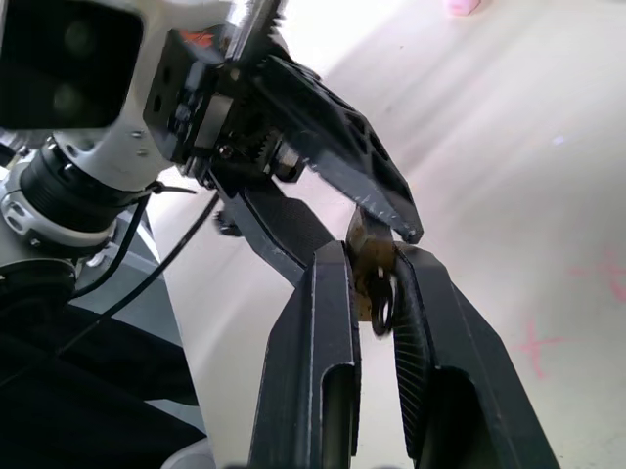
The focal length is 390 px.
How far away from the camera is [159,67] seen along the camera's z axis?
4.78 inches

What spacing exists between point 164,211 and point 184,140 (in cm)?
30.8

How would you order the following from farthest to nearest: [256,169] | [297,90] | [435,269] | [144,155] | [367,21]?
[367,21]
[144,155]
[256,169]
[297,90]
[435,269]

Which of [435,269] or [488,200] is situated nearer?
[435,269]

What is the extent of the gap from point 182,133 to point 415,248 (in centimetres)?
7.8

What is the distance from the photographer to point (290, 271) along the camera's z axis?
112mm

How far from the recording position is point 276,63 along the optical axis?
113 millimetres

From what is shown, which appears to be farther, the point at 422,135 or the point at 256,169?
the point at 422,135

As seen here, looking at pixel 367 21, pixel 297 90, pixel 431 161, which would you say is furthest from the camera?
pixel 367 21

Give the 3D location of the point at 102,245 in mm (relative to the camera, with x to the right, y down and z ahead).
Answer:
(-130, 7, 243)

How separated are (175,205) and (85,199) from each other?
19.8 centimetres

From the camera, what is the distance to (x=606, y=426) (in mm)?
146

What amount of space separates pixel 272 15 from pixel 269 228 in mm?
59

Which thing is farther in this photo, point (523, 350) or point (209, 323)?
point (209, 323)

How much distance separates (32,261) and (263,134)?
169 millimetres

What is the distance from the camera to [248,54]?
4.26 inches

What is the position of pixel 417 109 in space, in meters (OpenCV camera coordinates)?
(0.079, -0.090, 0.280)

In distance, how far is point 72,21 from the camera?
9.7cm

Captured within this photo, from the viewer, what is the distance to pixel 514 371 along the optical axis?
62 millimetres

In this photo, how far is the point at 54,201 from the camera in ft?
0.656

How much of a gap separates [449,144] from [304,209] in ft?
0.509

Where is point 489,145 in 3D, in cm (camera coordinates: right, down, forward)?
(11.0, -5.4, 23.3)

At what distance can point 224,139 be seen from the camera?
12.9cm
